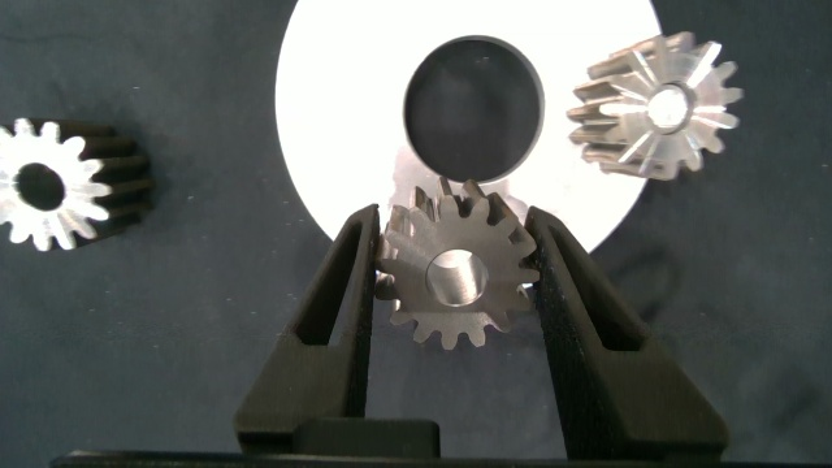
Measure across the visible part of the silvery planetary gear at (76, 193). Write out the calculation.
True span ~ 4.0 cm
Opposite edges: (76, 122), (76, 246)
Span in the image = 246 - 122 = 124 px
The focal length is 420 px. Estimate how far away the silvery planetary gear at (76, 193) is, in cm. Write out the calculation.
Depth = focal length * true span / span in the image = 420 * 4.0 / 124 = 13.5 cm
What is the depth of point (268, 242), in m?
0.161
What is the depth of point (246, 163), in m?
0.154
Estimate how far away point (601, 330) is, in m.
0.089
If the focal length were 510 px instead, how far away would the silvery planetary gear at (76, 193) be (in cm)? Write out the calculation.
Depth = focal length * true span / span in the image = 510 * 4.0 / 124 = 16.5 cm
